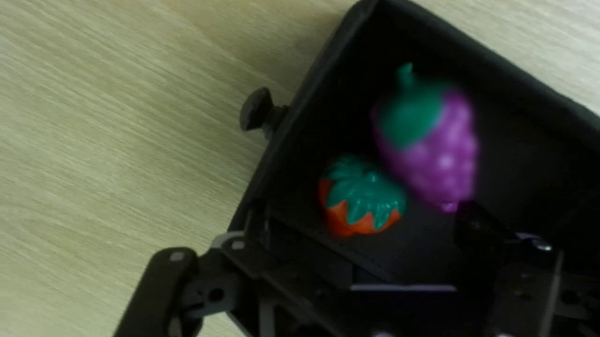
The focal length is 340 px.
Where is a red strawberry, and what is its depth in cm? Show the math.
Position in the image: (361, 206)
Endpoints: (348, 155), (374, 232)
Span in the image = sqrt((374 - 348)**2 + (232 - 155)**2) = 81 px
True span ~ 4.2 cm
Distance from the camera = focal length * true span / span in the image = 340 * 4.2 / 81 = 17.6 cm
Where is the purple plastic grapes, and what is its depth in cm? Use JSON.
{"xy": [440, 152], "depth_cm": 14.4}
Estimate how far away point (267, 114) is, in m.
0.170
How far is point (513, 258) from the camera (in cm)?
10.7
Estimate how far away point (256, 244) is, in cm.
11.6
